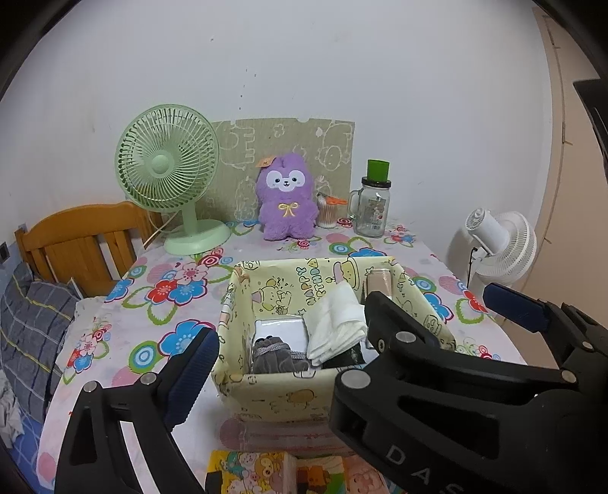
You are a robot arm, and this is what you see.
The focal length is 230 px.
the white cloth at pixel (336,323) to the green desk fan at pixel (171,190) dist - 36.5 cm
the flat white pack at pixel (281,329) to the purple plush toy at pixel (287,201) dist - 30.6 cm
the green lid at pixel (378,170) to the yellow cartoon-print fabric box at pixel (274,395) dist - 48.8 cm
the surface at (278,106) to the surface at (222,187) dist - 26.0 cm
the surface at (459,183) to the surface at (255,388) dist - 84.6 cm
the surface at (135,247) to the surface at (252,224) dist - 41.4 cm
